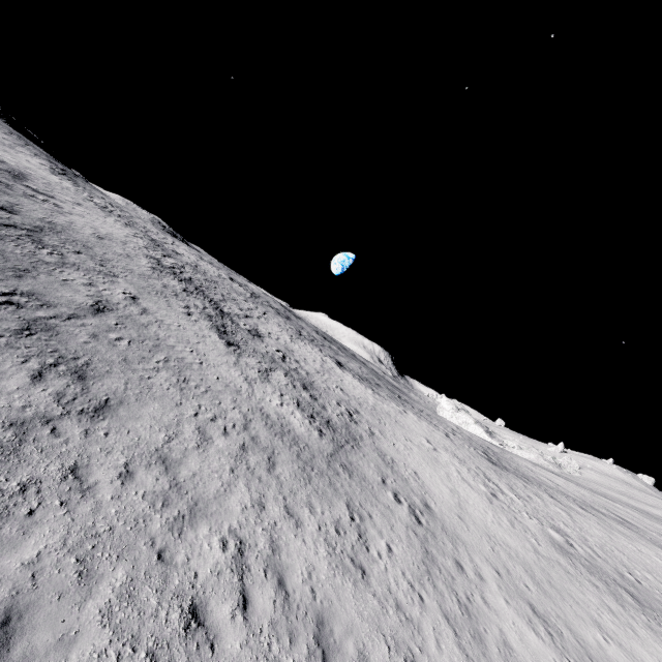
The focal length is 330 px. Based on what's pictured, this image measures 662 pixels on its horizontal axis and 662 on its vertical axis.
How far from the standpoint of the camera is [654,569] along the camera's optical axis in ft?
71.5

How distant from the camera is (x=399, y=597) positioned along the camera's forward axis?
9.69 m

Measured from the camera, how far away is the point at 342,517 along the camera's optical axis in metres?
11.6

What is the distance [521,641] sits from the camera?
10633 millimetres

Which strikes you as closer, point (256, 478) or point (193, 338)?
point (256, 478)

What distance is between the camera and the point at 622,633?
45.1 ft

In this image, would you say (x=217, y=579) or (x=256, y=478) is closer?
(x=217, y=579)

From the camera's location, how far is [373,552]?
10812 mm

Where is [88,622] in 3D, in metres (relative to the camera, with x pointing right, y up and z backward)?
(-3.99, -4.79, -5.45)

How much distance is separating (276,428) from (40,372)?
852 centimetres

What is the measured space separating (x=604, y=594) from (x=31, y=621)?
22701 mm

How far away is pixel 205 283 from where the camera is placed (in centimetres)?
3778

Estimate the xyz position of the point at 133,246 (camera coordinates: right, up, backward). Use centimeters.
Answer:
(-1935, 828, -3250)

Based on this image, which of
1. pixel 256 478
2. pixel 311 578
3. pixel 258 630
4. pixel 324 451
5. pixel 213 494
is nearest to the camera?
pixel 258 630

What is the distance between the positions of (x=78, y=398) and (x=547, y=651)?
16.8 meters

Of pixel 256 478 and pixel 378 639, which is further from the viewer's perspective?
pixel 256 478

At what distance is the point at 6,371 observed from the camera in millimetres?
8953

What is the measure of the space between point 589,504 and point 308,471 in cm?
3431

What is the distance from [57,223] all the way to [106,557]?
25587mm

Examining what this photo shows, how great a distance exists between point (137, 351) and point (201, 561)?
30.8 feet

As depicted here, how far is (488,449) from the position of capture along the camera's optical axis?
38438 millimetres

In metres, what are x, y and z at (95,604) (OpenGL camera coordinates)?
(-4.05, -4.71, -5.70)

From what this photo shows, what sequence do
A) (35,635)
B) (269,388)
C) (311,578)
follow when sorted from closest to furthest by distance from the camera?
(35,635)
(311,578)
(269,388)
